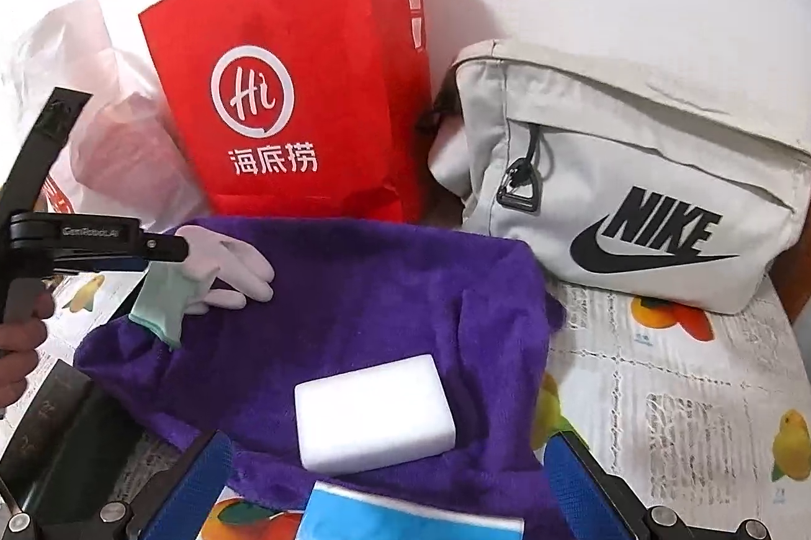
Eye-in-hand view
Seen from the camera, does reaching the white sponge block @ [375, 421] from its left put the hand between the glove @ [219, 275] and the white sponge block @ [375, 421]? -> Yes
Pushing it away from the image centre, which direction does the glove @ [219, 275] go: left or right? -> Left
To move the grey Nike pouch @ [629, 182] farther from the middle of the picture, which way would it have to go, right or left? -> Right
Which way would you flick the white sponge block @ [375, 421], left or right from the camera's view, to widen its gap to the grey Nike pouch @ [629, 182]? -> Left
